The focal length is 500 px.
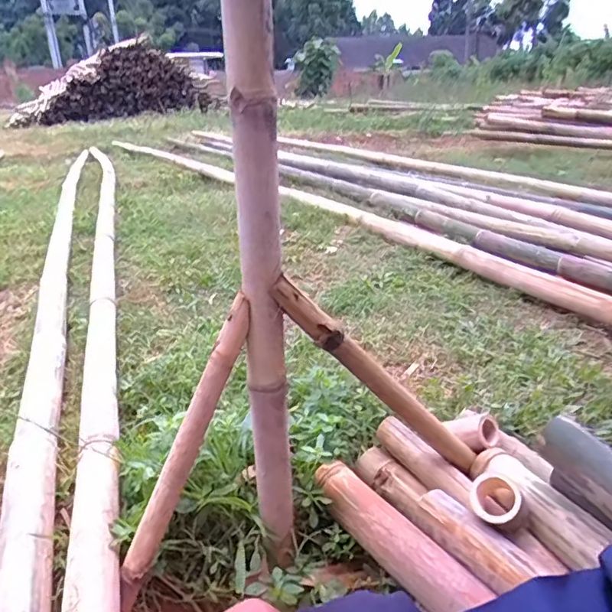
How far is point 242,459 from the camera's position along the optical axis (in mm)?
913

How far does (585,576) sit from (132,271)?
1758 millimetres

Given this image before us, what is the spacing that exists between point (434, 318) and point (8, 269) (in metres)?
1.65

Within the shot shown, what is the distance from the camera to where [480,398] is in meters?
1.16

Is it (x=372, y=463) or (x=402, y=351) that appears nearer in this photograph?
(x=372, y=463)

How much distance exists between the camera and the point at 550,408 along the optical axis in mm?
1071

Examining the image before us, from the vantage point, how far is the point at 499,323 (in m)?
1.44

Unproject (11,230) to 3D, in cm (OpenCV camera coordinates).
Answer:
(-140.4, -35.9, 238.3)

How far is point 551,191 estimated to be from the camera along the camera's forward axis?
2276 mm

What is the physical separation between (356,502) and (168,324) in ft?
2.88

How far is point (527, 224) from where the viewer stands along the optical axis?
1949mm

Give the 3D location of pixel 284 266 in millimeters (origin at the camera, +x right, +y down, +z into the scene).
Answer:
(-82, -153, 1943)

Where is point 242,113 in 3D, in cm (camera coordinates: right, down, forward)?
(-7.5, -22.9, 59.6)

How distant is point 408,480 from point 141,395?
2.002 ft

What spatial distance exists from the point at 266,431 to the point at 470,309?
993mm

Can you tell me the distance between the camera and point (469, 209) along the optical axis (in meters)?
2.29

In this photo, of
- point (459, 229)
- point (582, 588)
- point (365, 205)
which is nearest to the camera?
point (582, 588)

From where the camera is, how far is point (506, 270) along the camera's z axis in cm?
164.3

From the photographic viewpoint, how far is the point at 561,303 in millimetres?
1455

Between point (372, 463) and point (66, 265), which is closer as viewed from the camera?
point (372, 463)

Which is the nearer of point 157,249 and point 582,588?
point 582,588

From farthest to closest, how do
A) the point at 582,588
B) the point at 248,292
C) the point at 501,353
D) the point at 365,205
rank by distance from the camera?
the point at 365,205, the point at 501,353, the point at 248,292, the point at 582,588

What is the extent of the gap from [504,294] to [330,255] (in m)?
0.72
